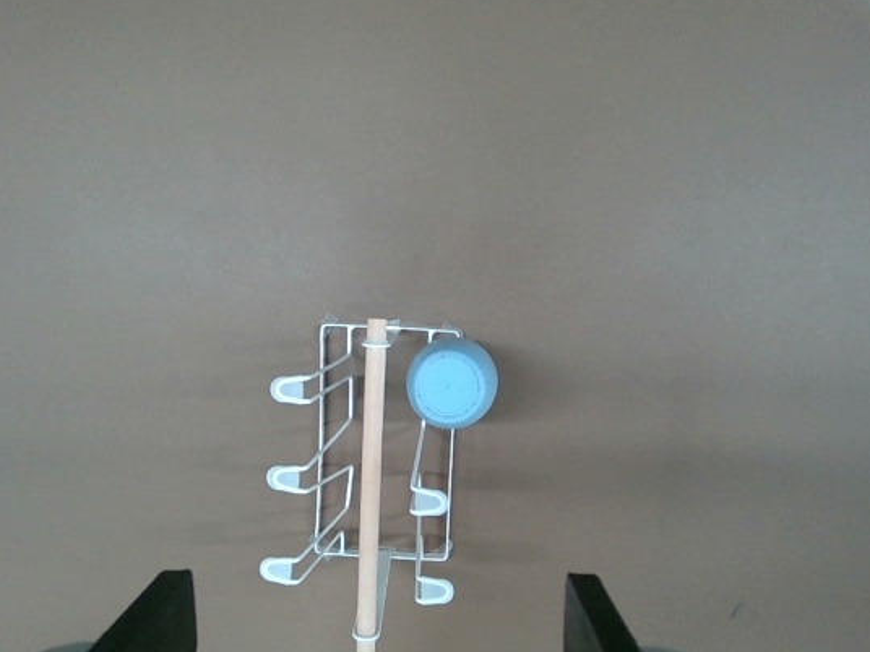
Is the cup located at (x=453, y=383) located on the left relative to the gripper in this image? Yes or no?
no
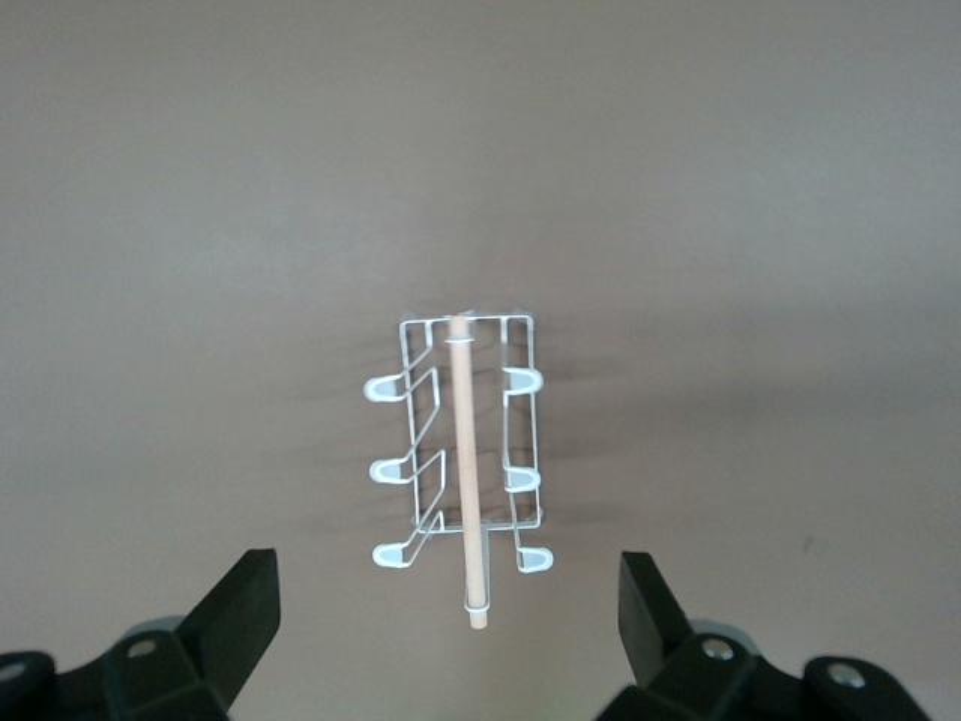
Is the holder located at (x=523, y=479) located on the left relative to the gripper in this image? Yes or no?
no
